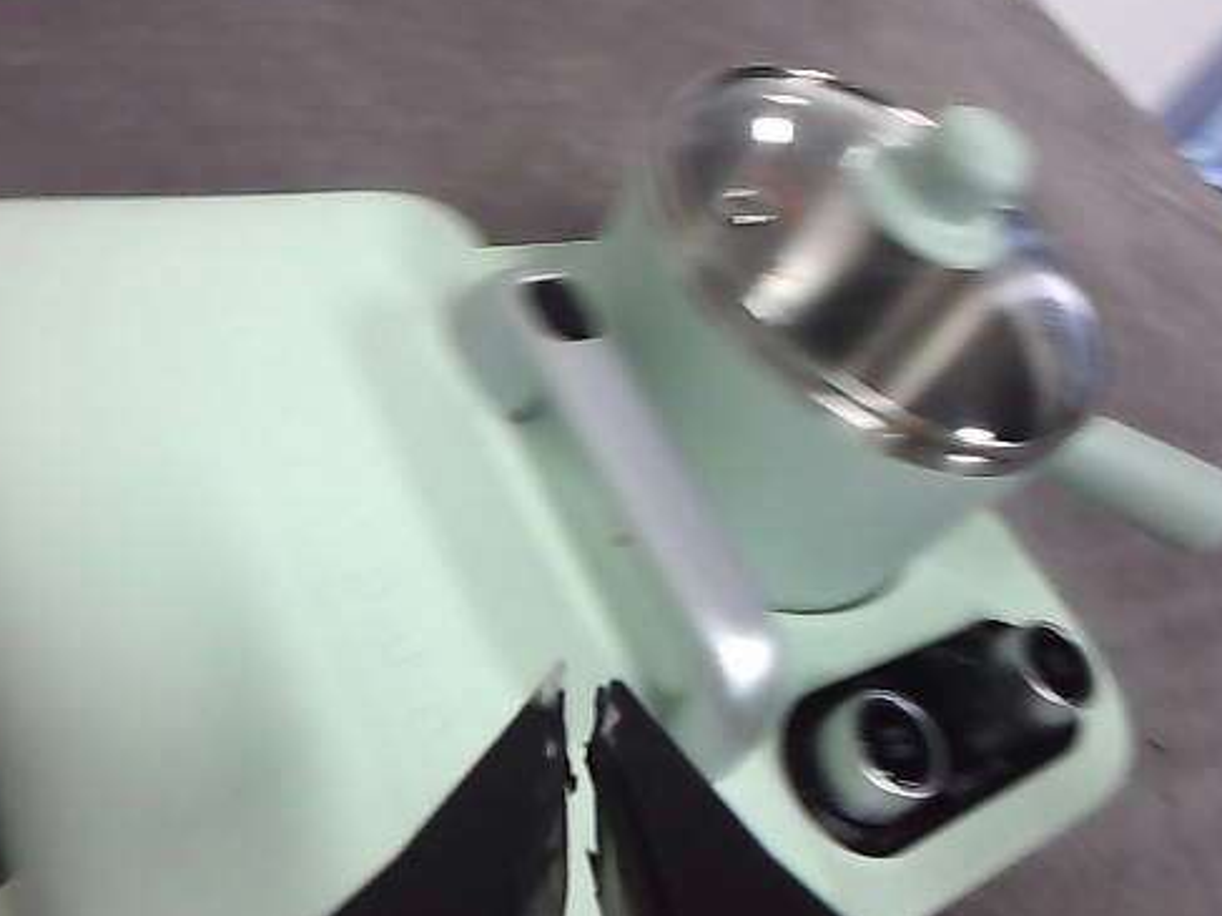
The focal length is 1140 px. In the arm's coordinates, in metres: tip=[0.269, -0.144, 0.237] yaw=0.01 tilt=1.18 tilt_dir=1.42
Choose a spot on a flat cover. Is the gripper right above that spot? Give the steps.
Flat cover: pixel (186, 573)
Where the gripper would land: below the picture
Gap right in the picture ≈ -0.050 m
Gap up in the picture ≈ 0.093 m
Picture right, in the arm's axes = (cos(yaw), sin(yaw)) = (cos(0.01), sin(0.01)) = (1.000, 0.010)
Picture up, in the arm's axes = (-sin(yaw), cos(yaw)) = (-0.010, 1.000)
Move = gap right * picture right + gap up * picture up = -0.050 * (1.000, 0.010) + 0.093 * (-0.010, 1.000) = (-0.051, 0.092) m
Goal = tip + move = (0.269, -0.144) + (-0.051, 0.092) = (0.218, -0.052) m
Distance to move = sqrt((-0.051)^2 + 0.092^2) = 0.105 m
Lined up (within 0.02 m)? 0.105 >= 0.02, so no
